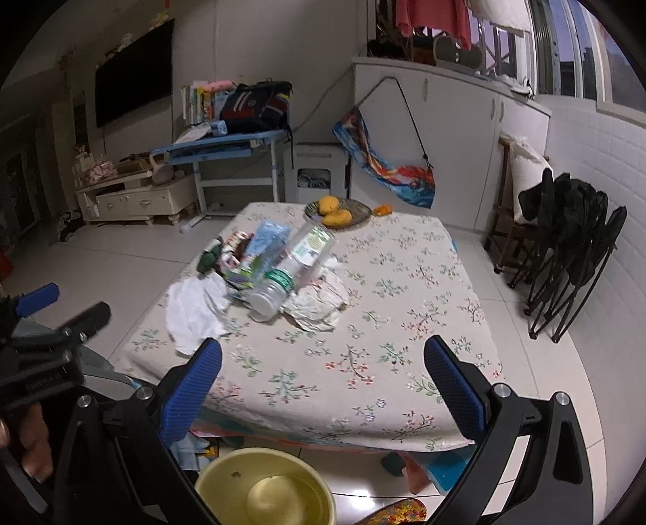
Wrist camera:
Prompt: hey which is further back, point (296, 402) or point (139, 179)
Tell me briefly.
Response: Point (139, 179), it's more distant.

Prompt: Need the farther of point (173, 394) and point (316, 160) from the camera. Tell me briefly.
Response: Point (316, 160), I'd say.

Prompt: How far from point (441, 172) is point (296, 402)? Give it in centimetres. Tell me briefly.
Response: Looks like 132.3 cm.

